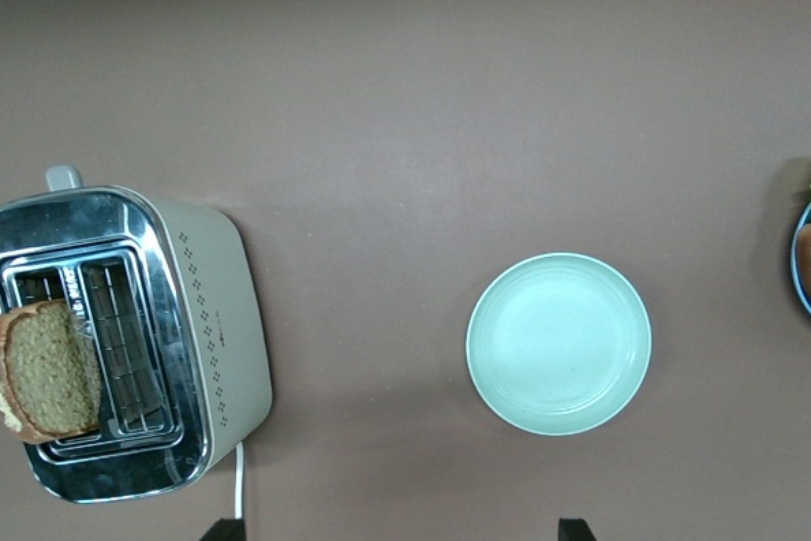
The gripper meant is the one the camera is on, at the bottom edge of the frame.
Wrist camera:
From the wrist camera, does the pale green plate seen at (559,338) show up left or right of the gripper? Answer in a sentence.
It's right for the pale green plate.

In order to align with the bread slice seen at (48,381), should the arm translate left or right? Answer in a sentence.
It's left for the bread slice seen at (48,381).

sideways offset the toaster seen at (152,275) vs gripper
Measure in cm. Tell me briefly.
From here, 21.0 cm to the left.

how far till the fingertips are even with the bread slice seen at (48,381)
Measure in cm. Tell me briefly.
Something like 23.2 cm.

up/down in my cam frame to face the pale green plate
Answer in a sentence.
It's up.

What distance along the pointing axis separates the jaws from the toaster (cm)? Tell me briefly.
Looks like 24.8 cm.

